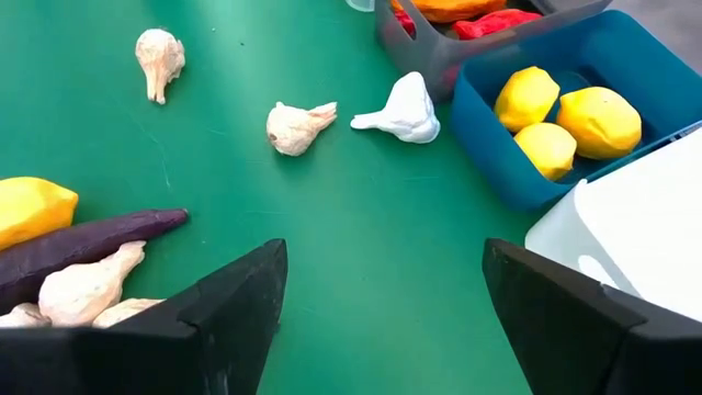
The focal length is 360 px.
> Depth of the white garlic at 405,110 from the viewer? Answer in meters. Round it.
The camera is 0.30 meters from the white garlic at 405,110.
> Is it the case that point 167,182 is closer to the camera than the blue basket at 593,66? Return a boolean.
true
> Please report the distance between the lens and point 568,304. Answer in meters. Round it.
0.07 meters from the camera.
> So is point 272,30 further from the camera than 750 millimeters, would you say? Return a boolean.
false
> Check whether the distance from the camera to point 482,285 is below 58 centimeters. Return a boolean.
true
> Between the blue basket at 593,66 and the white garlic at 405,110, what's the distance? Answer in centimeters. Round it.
Around 22 centimeters, point to point.
